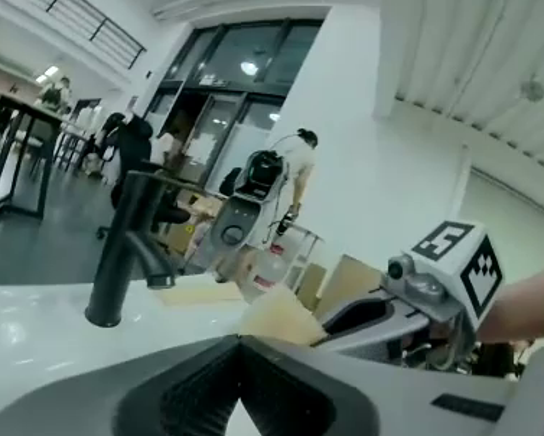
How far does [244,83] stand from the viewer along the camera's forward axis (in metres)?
3.462

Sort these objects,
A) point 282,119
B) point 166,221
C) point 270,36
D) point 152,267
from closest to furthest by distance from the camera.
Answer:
point 152,267 → point 166,221 → point 282,119 → point 270,36

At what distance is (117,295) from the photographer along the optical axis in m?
0.198

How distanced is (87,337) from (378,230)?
2.515m

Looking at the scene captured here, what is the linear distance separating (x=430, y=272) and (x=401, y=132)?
274.0 cm

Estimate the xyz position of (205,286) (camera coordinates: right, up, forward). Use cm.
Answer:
(-13.1, -13.8, 40.7)

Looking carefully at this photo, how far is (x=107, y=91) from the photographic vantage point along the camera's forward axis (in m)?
4.443

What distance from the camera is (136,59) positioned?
4263 mm

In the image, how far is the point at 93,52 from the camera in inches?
123.12

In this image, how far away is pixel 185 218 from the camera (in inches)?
67.76

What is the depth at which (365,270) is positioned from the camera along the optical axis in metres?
2.232

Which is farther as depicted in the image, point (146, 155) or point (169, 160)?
point (169, 160)

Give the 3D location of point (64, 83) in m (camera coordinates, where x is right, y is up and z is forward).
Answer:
(-4.244, 3.007, 2.934)

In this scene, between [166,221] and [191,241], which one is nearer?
[166,221]

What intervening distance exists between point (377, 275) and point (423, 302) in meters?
2.294

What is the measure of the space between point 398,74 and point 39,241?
3.205 m

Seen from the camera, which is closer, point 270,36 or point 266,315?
point 266,315

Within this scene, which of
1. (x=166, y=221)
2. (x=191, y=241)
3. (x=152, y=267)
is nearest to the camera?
(x=152, y=267)

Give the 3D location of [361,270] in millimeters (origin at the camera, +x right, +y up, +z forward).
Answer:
(964, -550, 2244)

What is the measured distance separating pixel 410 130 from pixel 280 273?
219.9 cm

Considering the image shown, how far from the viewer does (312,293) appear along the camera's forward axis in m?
2.338

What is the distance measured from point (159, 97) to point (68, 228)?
4323 mm

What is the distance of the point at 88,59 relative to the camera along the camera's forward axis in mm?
3172
